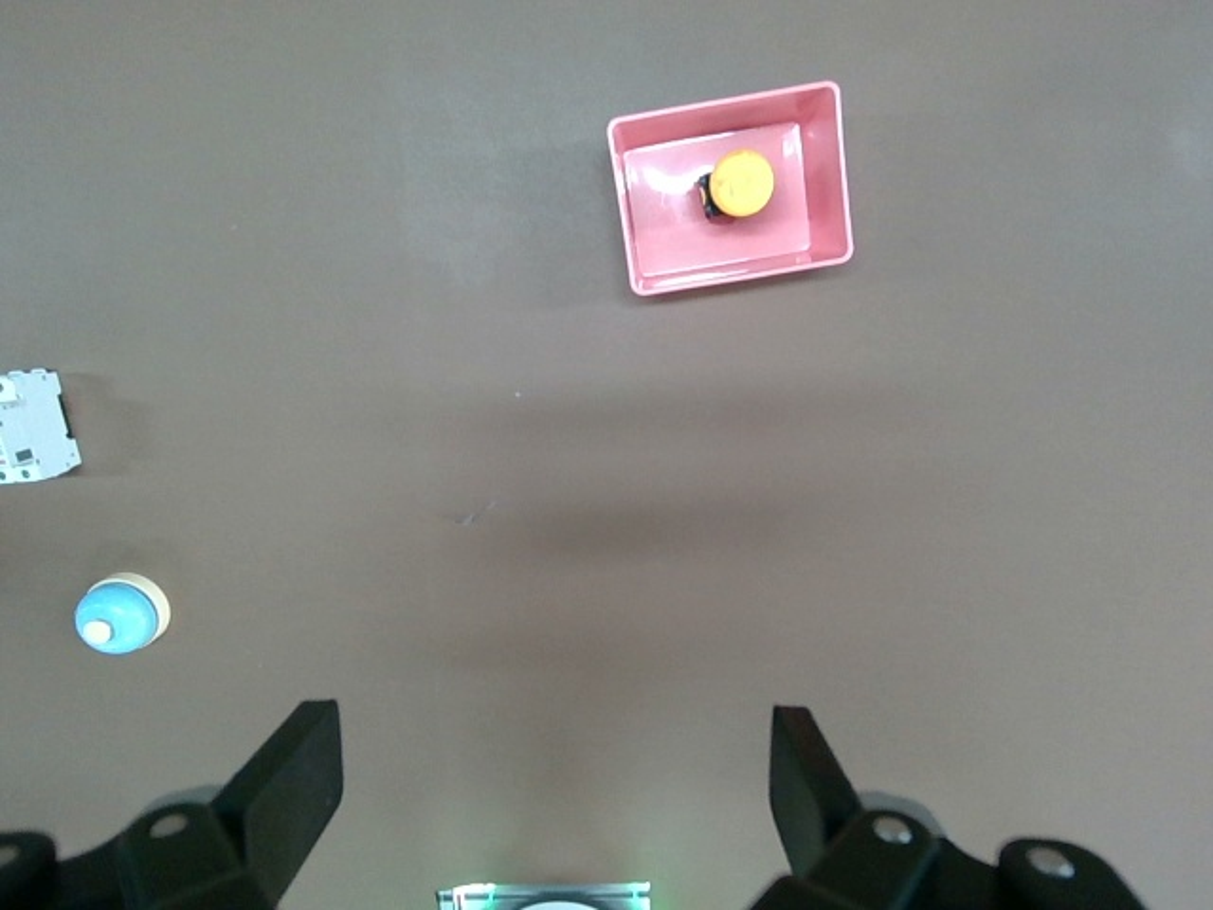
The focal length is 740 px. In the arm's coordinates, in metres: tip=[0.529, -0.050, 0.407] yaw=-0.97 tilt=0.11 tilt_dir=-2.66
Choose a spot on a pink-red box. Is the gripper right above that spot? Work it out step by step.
Pink-red box: at (654, 268)
Going straight down, the gripper lands at: (598, 416)
Offset right in the picture ~ 0.043 m
Offset up in the picture ~ 0.111 m
Picture right, in the arm's axes = (cos(yaw), sin(yaw)) = (cos(-0.97), sin(-0.97)) = (0.565, -0.825)
Picture up, in the arm's axes = (-sin(yaw), cos(yaw)) = (0.825, 0.565)
Move = offset right * picture right + offset up * picture up = 0.043 * (0.565, -0.825) + 0.111 * (0.825, 0.565) = (0.116, 0.027) m
New position = tip + move = (0.529, -0.050) + (0.116, 0.027) = (0.645, -0.023) m
Distance to move = sqrt(0.116**2 + 0.027**2) = 0.119 m
Lined up (within 0.02 m)? 0.119 >= 0.02, so no
